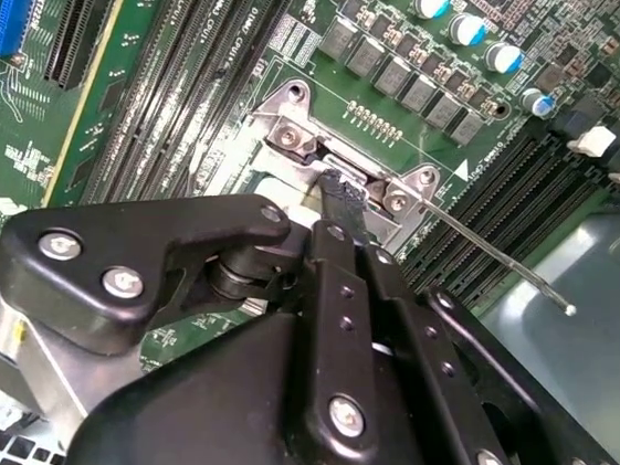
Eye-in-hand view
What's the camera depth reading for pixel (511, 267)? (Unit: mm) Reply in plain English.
It's 176 millimeters away.

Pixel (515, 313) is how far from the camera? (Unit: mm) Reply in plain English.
Maybe 183 millimeters.

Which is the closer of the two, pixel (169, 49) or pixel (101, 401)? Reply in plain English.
The closer one is pixel (101, 401).

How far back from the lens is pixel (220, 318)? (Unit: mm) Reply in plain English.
Looks like 195 millimeters.

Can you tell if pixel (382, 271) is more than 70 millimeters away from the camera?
Yes

